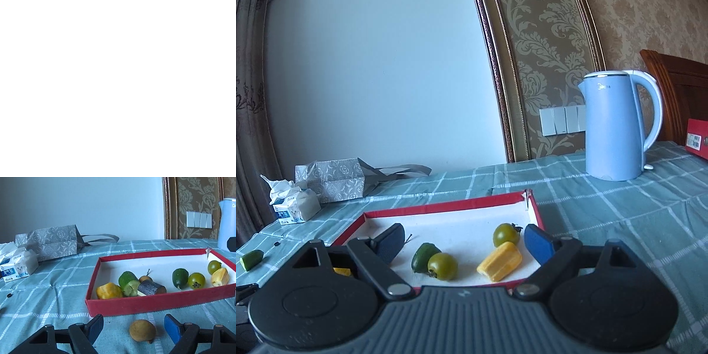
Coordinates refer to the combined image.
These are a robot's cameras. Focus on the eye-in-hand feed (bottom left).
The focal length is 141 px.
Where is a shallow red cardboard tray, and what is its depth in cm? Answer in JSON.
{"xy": [166, 303], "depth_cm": 20.5}
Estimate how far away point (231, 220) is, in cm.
43.1
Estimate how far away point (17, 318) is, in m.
0.201
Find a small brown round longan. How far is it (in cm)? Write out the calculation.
Location: (142, 330)
Opposite edges: (129, 328), (156, 332)
Size in the image = sqrt((156 - 129)^2 + (332 - 328)^2) = 27 px
Actual size ≈ 3.3 cm
Distance from the camera = focal length * actual size / size in the image = 141 * 3.3 / 27 = 17.2 cm
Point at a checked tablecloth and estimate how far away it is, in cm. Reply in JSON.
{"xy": [41, 301], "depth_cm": 24.6}
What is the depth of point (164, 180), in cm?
57.1
